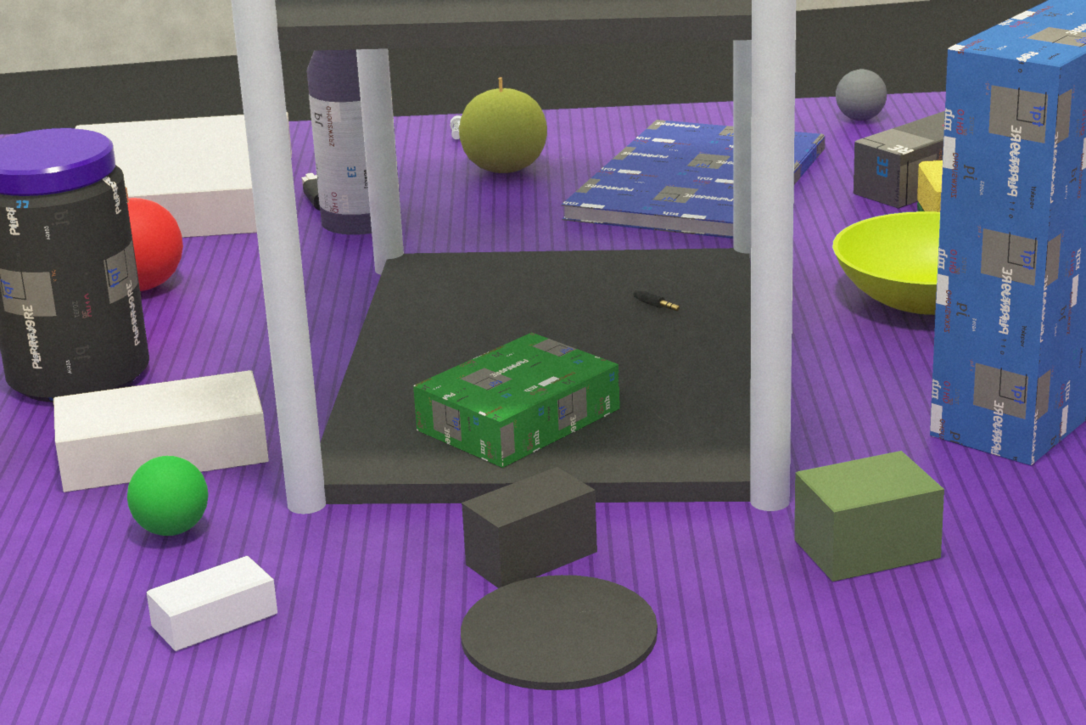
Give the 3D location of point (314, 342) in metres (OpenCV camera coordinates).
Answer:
(-0.139, -0.012, 1.177)

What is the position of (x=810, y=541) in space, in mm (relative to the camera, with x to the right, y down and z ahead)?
(127, 85, 918)

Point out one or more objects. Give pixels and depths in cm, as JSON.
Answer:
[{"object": "plug", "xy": [654, 300], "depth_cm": 117.2}, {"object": "ball", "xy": [167, 495], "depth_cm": 94.6}]

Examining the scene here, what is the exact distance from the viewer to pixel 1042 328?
3.165 ft

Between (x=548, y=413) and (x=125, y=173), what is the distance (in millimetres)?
501

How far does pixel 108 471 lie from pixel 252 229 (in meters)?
0.368

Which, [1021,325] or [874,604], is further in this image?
[1021,325]

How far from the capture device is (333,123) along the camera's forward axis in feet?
4.294

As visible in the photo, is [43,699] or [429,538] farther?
[429,538]

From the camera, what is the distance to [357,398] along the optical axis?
1.077 meters

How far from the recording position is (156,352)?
3.850ft

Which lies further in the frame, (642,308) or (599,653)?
(642,308)

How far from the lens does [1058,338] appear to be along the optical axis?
0.983m

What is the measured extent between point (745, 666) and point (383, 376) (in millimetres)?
339

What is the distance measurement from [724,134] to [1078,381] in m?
0.507

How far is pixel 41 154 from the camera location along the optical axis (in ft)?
3.536

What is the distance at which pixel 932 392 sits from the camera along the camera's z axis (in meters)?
1.020

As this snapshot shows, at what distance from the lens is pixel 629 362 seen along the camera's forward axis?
3.626ft
